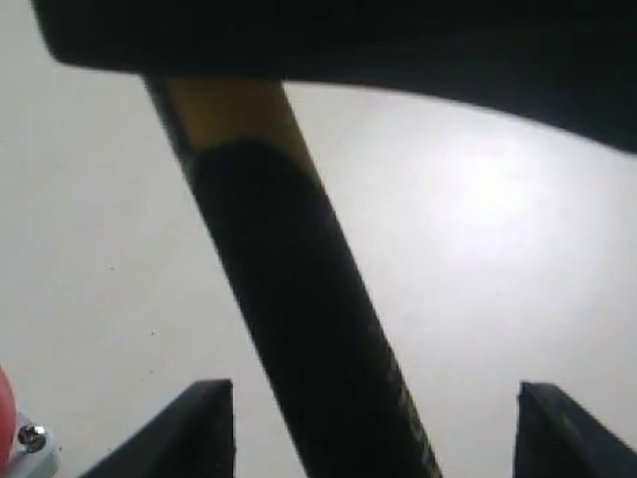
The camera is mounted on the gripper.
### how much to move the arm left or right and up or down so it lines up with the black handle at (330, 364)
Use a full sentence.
Before approaching the black handle at (330, 364), the arm must first move 0.3 inches left and 0.9 inches up.

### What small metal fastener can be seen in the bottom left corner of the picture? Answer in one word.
Screw

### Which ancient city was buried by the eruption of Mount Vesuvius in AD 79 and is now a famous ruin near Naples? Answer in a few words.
Pompeii

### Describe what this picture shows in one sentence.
A blurry, dark bar with a brownish-yellow patch near its top slants across a pale surface, with a wide black shape above it and dark gripper tips at the bottom edge.

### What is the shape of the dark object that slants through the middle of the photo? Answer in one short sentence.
It is long and straight, like a bar.

